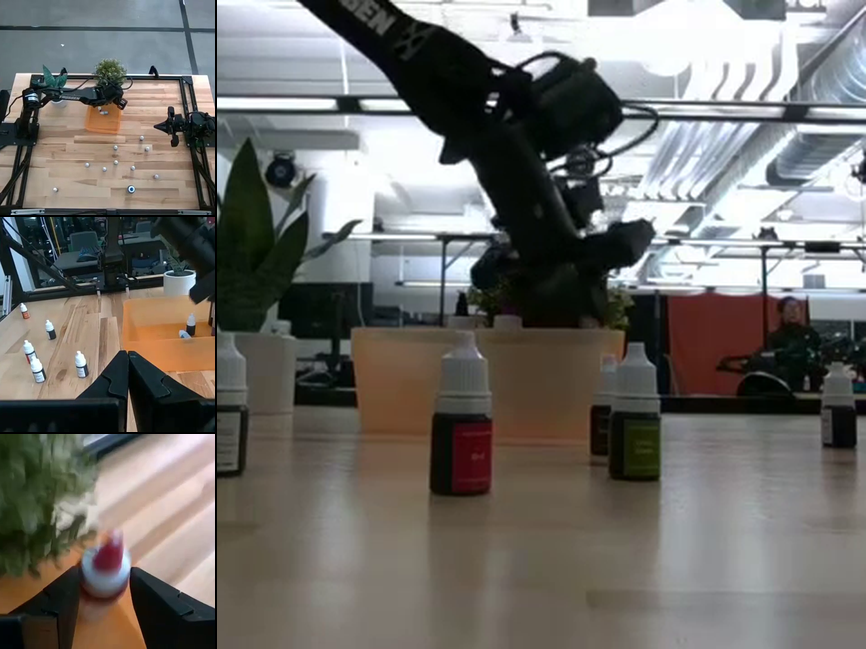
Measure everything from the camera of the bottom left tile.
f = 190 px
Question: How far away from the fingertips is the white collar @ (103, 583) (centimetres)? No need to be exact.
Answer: 1

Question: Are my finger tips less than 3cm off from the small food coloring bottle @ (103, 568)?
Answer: Yes.

